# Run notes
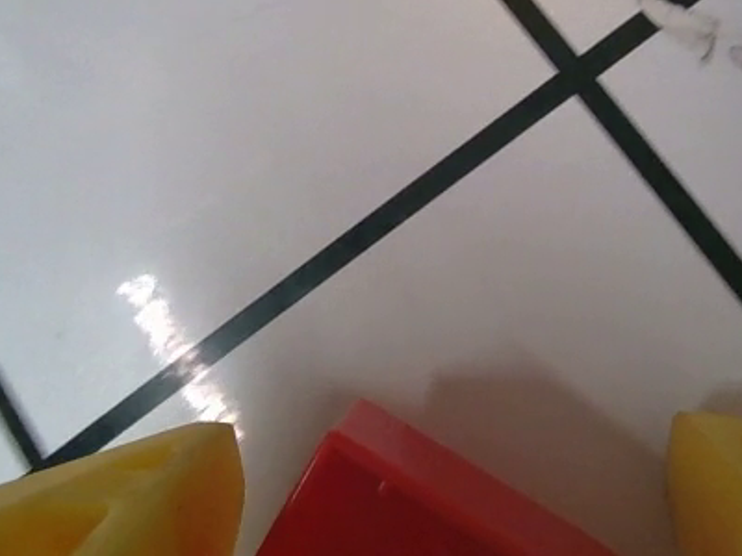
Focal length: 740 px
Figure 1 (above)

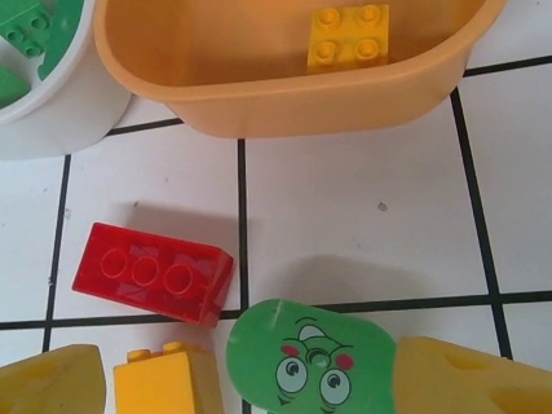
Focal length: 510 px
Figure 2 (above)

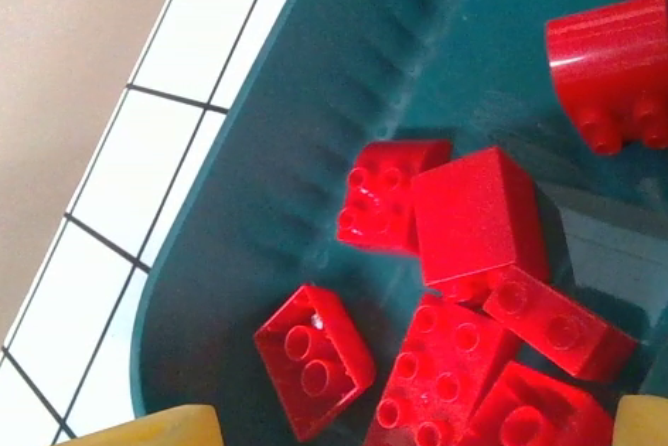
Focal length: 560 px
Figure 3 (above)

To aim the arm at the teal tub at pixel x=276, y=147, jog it 4.9 centimetres left and 0.4 centimetres up.
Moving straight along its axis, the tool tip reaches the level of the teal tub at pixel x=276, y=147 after 13.2 centimetres.
